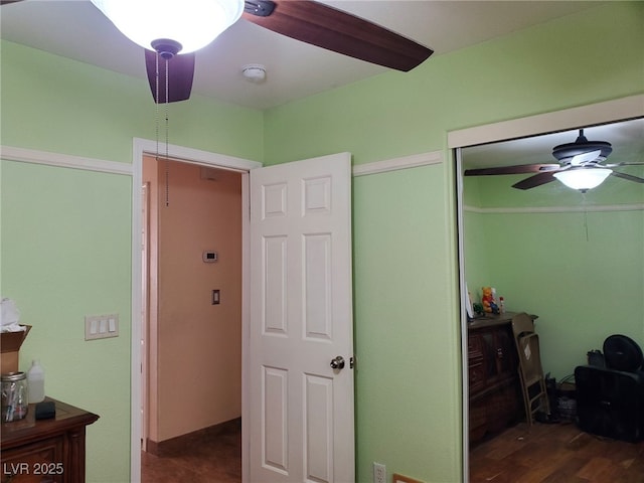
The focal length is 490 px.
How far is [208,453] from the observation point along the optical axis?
353cm

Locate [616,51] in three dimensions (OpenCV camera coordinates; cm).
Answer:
(110, -71, 185)

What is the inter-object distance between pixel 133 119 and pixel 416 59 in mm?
1631

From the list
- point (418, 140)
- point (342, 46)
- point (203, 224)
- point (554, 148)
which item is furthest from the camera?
point (203, 224)

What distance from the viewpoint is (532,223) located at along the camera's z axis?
2.11 m

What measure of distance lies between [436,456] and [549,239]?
112cm

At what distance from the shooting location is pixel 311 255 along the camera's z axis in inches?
105

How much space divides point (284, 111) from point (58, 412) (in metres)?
2.00

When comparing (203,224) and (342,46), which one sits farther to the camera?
(203,224)

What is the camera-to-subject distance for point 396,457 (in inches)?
96.7

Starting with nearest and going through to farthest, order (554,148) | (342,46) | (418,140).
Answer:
(342,46)
(554,148)
(418,140)

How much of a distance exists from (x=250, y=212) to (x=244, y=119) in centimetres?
58

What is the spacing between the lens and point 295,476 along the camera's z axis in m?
2.73

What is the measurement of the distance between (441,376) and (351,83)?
158 cm

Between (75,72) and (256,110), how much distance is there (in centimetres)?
107

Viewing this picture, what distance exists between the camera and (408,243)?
2.43 metres

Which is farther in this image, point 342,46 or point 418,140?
point 418,140

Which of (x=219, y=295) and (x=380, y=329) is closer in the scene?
(x=380, y=329)

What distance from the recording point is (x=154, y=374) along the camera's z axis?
3.51 meters

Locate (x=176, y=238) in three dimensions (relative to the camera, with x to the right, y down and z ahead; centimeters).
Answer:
(-108, -2, 366)

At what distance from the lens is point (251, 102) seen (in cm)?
295

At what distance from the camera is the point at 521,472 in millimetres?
2143

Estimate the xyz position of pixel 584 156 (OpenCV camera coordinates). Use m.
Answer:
(1.05, -0.34, 1.98)
